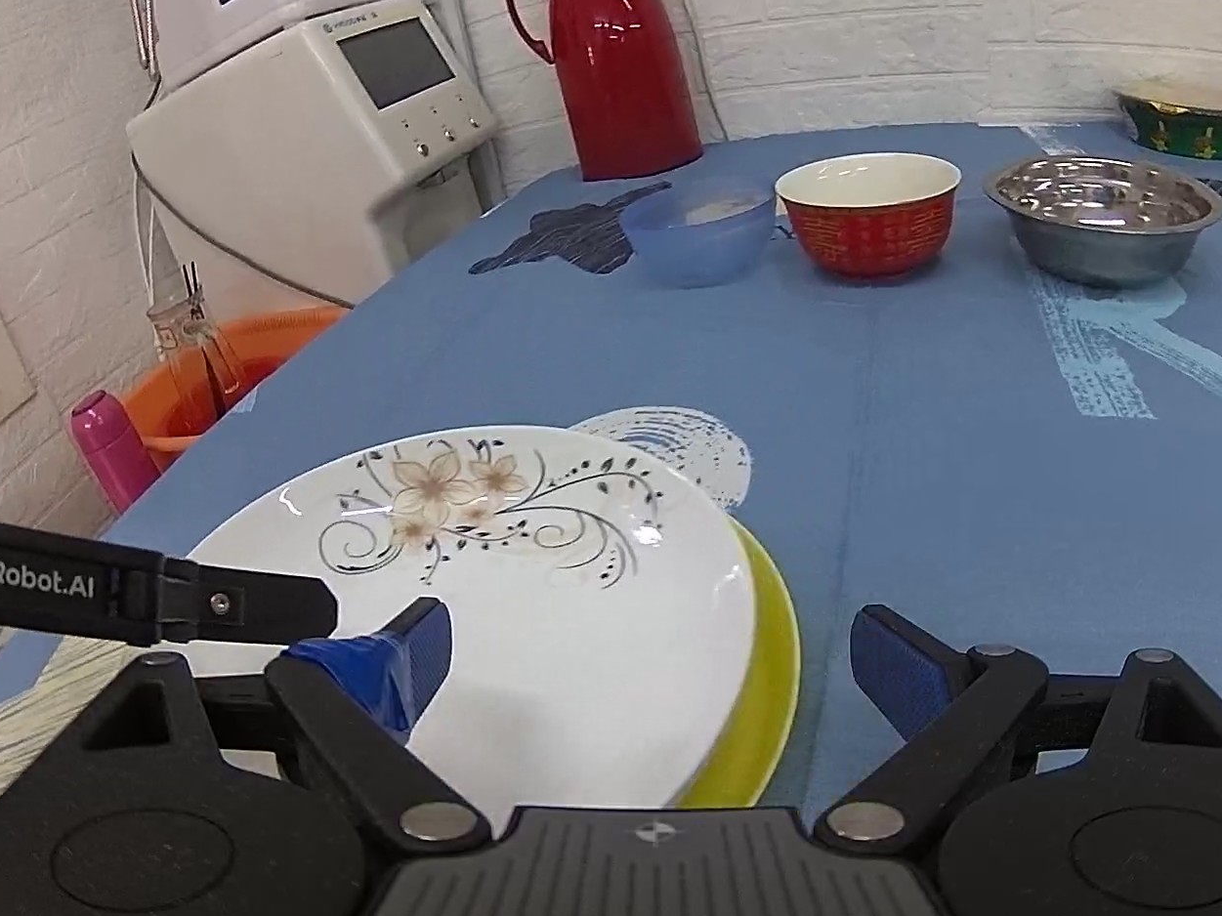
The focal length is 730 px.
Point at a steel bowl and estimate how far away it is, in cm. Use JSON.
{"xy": [1123, 246], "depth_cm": 30.2}
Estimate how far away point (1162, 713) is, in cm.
7.3
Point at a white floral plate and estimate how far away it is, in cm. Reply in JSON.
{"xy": [591, 581], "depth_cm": 21.2}
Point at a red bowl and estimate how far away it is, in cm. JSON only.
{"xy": [873, 211], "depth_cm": 34.8}
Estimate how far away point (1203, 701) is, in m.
0.067
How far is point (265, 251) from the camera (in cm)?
79.8
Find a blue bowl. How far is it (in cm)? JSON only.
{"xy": [699, 233], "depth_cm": 40.6}
